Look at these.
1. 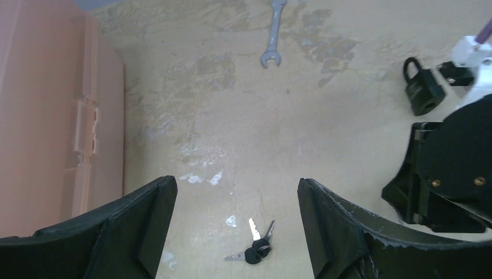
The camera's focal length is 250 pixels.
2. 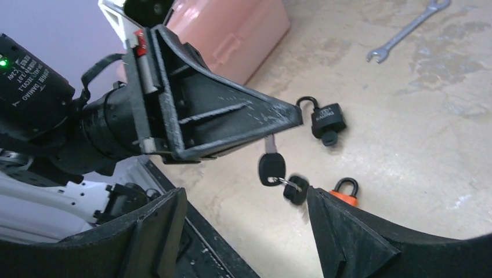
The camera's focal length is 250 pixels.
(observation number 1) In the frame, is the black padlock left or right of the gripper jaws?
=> Right.
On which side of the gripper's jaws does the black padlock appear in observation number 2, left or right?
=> Right.
